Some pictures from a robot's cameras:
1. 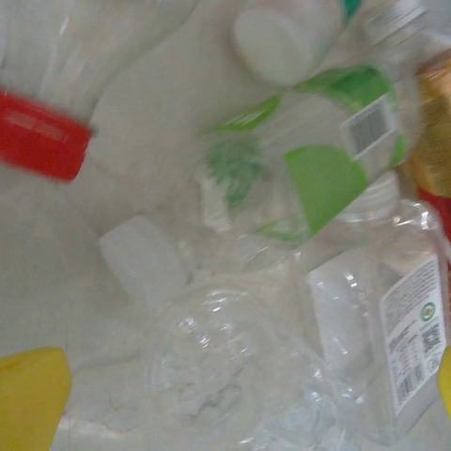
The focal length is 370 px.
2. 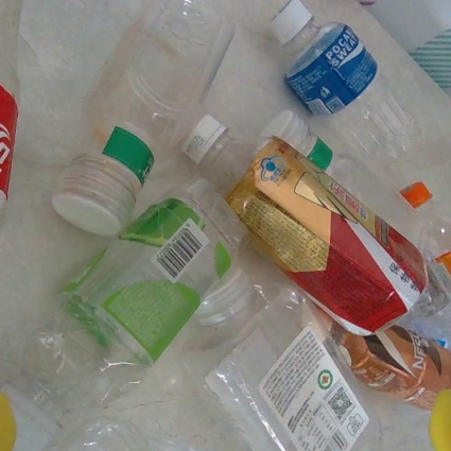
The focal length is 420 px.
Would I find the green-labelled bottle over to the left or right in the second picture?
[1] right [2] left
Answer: [2] left
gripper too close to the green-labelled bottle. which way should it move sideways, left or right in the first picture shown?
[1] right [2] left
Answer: [2] left
